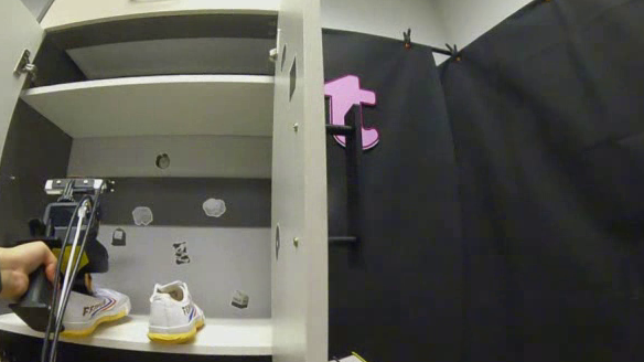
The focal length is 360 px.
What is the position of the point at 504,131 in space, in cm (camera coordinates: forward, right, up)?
(95.1, 54.5, 17.9)

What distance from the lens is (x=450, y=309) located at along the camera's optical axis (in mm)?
911

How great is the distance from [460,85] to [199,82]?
0.933 m

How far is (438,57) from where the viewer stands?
50.43 inches

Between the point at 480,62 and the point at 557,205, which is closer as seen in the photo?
the point at 557,205

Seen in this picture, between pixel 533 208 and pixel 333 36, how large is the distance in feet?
2.937

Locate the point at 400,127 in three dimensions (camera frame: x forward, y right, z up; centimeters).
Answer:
(108.7, 24.9, 19.4)

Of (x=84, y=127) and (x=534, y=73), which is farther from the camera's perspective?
(x=534, y=73)

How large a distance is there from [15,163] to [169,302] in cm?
42.9

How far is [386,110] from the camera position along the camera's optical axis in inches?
43.34

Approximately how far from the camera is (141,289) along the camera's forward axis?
66.4cm

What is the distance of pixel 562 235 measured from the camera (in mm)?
721

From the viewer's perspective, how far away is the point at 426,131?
3.598 ft

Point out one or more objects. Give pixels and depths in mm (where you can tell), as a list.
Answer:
- striped shoe (98, 307): 427 mm
- shelf (239, 334)

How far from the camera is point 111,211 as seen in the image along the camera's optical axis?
0.698 metres

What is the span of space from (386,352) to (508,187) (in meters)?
0.626

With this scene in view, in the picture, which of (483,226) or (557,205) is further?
(483,226)

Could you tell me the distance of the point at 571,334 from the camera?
613mm
